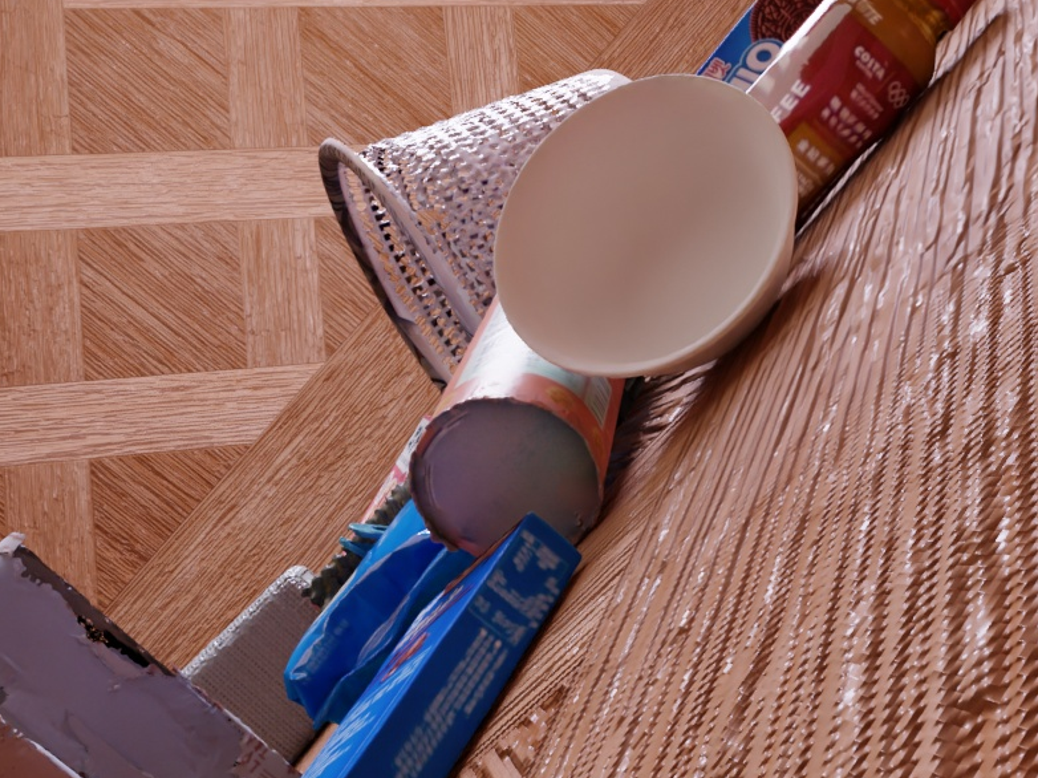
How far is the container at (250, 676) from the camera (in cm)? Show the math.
Opposite edges: (195, 687), (310, 571)
Real size: about 10.2 cm
Apparent size = sqrt((310 - 195)^2 + (687 - 571)^2) = 163 px
Focal length: about 1220 px
Distance = focal length * real size / apparent size = 1220 * 10.2 / 163 = 76.3 cm
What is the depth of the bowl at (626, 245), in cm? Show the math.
Opposite edges: (495, 230), (795, 230)
Real size: about 11.2 cm
Apparent size = 795 - 495 = 300 px
Distance = focal length * real size / apparent size = 1220 * 11.2 / 300 = 45.5 cm
